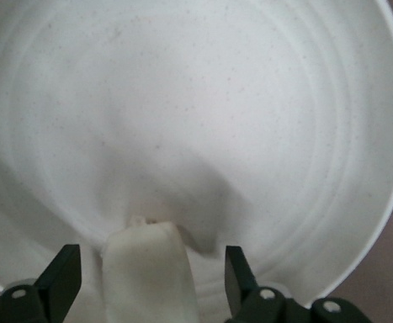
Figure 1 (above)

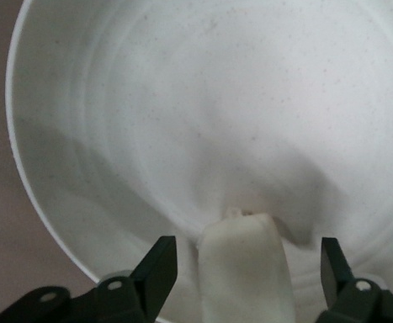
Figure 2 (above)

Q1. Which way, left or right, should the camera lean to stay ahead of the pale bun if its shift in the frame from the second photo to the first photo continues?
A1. left

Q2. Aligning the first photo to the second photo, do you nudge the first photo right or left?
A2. right

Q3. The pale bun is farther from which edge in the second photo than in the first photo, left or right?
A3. left

